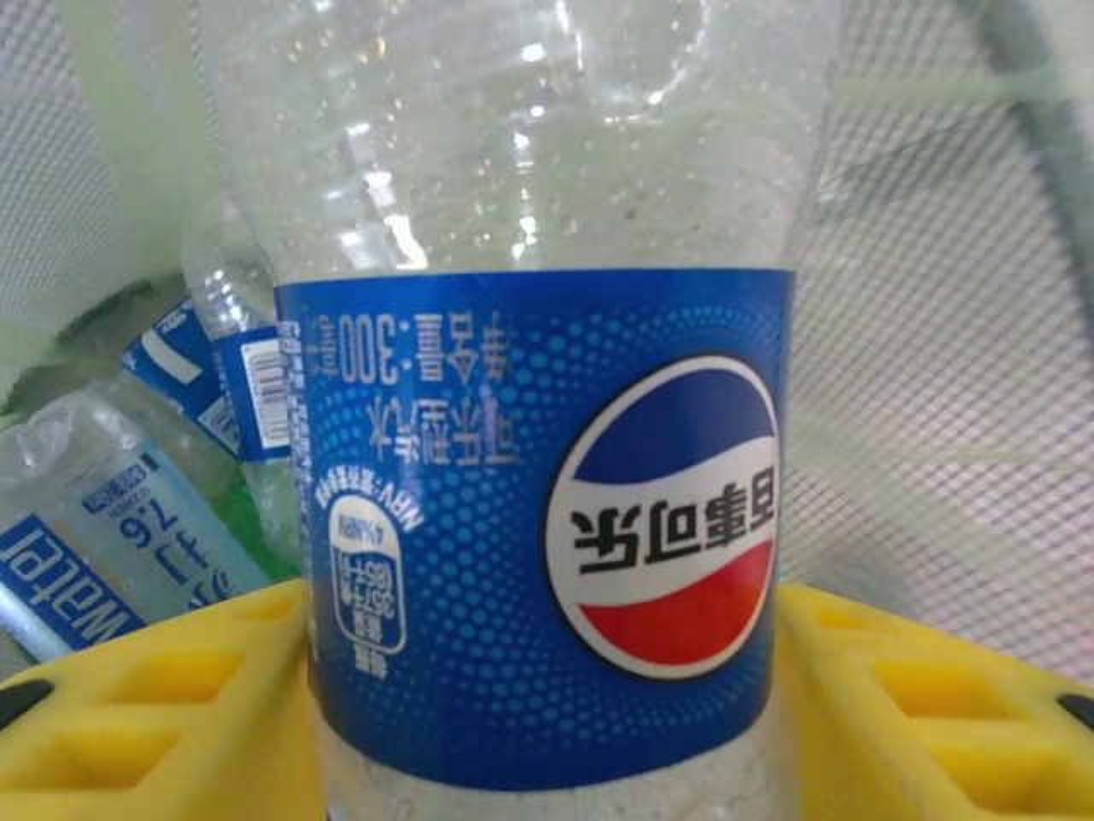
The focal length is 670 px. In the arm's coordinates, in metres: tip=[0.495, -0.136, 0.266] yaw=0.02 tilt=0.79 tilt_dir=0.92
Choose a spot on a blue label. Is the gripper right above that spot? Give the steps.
Blue label: at (537, 457)
Going straight down, the gripper lands at: (551, 616)
Offset right in the image ≈ -0.022 m
Offset up in the image ≈ 0.022 m
Image right, in the arm's axes = (cos(yaw), sin(yaw)) = (cos(0.02), sin(0.02)) = (1.000, 0.020)
Image up, in the arm's axes = (-sin(yaw), cos(yaw)) = (-0.020, 1.000)
Move = offset right × image right + offset up × image up = -0.022 × (1.000, 0.020) + 0.022 × (-0.020, 1.000) = (-0.022, 0.022) m
Goal = tip + move = (0.495, -0.136) + (-0.022, 0.022) = (0.473, -0.114) m
Length of the move = √((-0.022)² + 0.022²) = 0.031 m
Lined up (within 0.02 m)? 0.031 ≥ 0.02, so no
